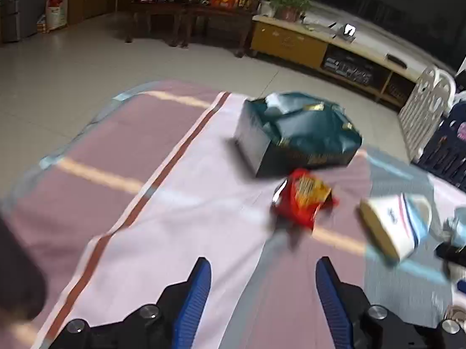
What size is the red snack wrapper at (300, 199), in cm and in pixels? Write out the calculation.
Physical span ≈ 4.9 cm
Opposite edges: (283, 183), (317, 214)
Apparent span = √((317 - 283)² + (214 - 183)²) = 46 px
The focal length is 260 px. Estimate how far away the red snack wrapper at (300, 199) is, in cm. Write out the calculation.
Depth = focal length × physical span / apparent span = 260 × 4.9 / 46 = 27.7 cm
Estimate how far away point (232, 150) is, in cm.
34.9
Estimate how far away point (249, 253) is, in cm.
24.6
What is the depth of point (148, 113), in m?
0.37
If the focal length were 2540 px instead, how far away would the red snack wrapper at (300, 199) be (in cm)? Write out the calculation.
Depth = focal length × physical span / apparent span = 2540 × 4.9 / 46 = 270.6 cm
